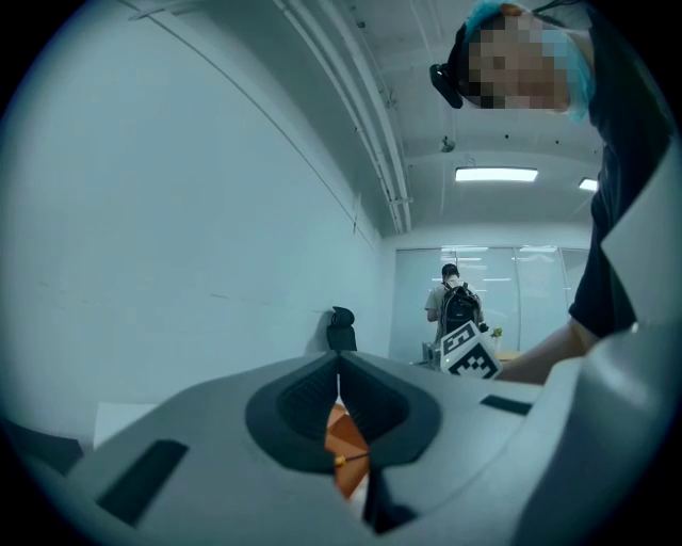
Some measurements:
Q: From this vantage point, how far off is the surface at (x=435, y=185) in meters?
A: 2.66 m.
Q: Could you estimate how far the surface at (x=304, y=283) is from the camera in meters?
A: 1.12 m.
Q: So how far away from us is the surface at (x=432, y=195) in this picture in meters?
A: 2.91 m.
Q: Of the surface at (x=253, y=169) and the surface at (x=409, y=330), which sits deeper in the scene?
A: The surface at (x=409, y=330).
